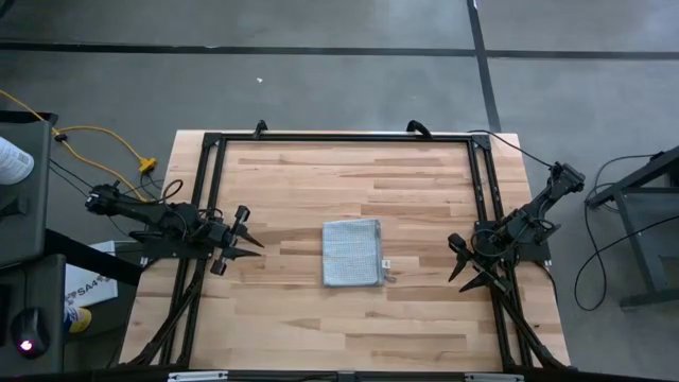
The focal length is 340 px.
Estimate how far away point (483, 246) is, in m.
0.790
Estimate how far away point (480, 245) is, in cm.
79.4
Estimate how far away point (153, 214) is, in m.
0.864
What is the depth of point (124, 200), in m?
0.875
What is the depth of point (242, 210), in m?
0.870
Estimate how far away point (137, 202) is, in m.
0.876
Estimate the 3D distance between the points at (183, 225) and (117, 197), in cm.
24.6
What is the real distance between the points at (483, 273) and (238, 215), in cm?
62.0
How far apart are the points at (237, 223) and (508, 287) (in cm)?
67.5
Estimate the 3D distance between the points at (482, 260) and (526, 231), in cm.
13.1
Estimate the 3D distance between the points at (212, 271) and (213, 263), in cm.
1.8
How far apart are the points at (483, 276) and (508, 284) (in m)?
0.056
